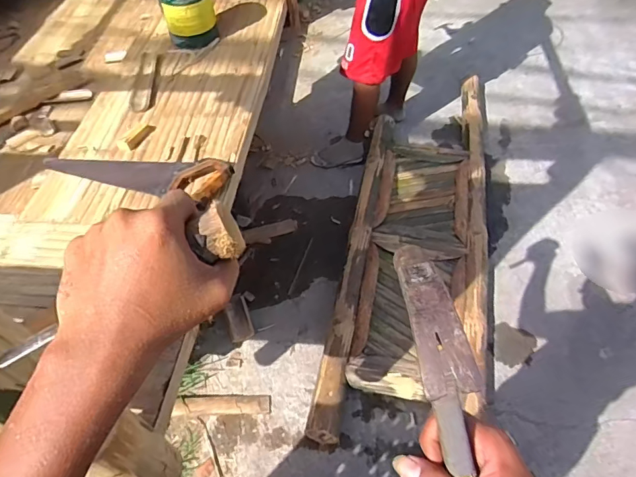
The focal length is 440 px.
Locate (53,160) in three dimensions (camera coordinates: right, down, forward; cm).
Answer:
(-70.5, -20.6, 115.2)

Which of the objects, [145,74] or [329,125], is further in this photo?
[329,125]

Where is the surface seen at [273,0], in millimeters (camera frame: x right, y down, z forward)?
(-162, -860, 1599)

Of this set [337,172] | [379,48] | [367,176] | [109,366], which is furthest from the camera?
[337,172]

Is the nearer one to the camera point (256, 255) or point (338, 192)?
point (256, 255)

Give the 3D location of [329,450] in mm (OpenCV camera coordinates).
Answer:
(34, 645, 1357)

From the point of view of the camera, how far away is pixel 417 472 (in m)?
0.316

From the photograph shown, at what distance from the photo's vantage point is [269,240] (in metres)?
1.874

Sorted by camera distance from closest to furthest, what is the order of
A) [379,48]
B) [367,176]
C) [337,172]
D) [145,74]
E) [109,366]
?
1. [109,366]
2. [145,74]
3. [379,48]
4. [367,176]
5. [337,172]

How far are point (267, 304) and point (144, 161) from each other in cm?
77.3

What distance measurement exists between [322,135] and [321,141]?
0.144 ft

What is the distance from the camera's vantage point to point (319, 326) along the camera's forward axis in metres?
1.596

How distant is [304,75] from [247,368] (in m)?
1.831

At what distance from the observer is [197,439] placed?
1.414 meters

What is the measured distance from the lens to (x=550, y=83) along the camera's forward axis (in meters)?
2.455

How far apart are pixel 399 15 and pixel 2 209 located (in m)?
1.701

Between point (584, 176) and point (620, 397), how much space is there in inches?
38.57

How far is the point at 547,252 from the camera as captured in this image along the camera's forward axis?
178.4 cm

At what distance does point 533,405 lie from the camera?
142.5 cm

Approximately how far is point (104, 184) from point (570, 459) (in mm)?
1510

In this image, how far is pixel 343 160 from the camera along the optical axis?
84.58 inches

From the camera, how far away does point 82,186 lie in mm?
1077

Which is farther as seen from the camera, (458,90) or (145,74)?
(458,90)
